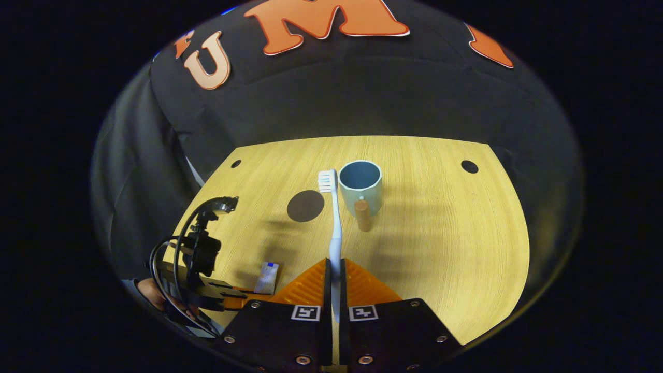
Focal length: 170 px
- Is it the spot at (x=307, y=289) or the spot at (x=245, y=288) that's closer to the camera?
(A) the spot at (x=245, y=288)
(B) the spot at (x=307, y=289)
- (B)
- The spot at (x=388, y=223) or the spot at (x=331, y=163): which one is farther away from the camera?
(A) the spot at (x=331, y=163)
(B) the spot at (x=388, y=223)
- (A)
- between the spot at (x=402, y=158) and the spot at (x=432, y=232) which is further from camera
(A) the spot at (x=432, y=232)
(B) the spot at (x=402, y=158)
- (B)
